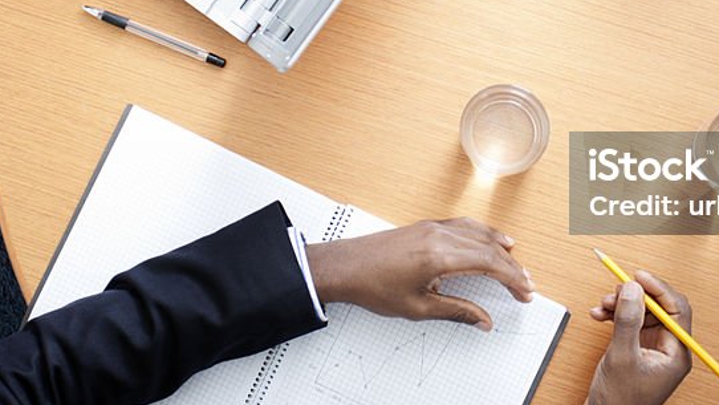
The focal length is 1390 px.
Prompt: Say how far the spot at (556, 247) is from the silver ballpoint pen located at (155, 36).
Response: 386 millimetres

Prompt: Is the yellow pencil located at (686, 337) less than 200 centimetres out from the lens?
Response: Yes

